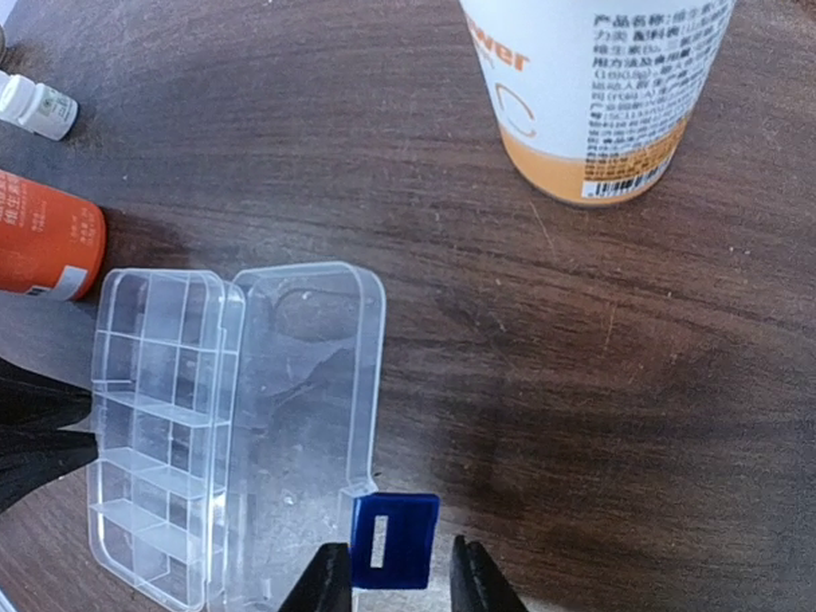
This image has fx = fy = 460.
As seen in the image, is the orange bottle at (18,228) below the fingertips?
no
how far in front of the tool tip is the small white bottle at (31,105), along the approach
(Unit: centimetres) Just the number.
16.5
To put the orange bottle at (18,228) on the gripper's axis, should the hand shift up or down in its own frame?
up
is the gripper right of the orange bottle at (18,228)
yes
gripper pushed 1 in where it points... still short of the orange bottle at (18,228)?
yes
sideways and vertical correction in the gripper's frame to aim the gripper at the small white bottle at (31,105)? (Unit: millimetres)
left by 220 and up by 127
